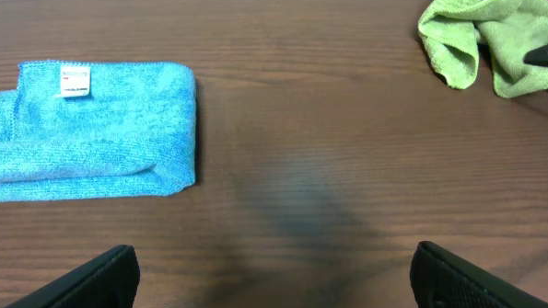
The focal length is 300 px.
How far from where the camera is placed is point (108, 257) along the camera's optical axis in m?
0.08

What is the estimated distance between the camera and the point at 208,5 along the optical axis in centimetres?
39.2

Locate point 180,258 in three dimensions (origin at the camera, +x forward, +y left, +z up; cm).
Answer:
(20.0, 6.3, -7.1)

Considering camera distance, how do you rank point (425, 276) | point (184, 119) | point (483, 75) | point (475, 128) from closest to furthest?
1. point (425, 276)
2. point (184, 119)
3. point (475, 128)
4. point (483, 75)

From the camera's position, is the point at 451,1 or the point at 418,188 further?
the point at 451,1

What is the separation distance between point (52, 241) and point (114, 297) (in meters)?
0.17

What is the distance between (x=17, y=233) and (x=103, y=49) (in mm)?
215

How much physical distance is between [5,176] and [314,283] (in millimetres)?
219

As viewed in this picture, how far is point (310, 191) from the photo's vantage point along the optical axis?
23.2 centimetres

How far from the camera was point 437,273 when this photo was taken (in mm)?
82

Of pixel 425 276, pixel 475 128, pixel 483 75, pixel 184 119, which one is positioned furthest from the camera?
pixel 483 75

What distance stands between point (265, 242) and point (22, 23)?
1.335ft

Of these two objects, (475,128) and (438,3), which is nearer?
(475,128)

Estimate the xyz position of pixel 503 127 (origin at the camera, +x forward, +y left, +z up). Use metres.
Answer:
(0.276, -0.211, 0.025)

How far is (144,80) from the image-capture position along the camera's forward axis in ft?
0.83

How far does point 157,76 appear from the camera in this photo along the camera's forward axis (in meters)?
0.26

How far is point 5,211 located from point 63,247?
59 mm

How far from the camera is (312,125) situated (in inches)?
10.71

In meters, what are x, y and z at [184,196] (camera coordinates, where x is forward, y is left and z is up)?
(0.228, 0.068, -0.032)

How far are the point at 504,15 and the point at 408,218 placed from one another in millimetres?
255

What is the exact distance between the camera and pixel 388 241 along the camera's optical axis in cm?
21.1

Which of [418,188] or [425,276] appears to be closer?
[425,276]

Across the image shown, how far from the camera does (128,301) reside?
0.295 ft
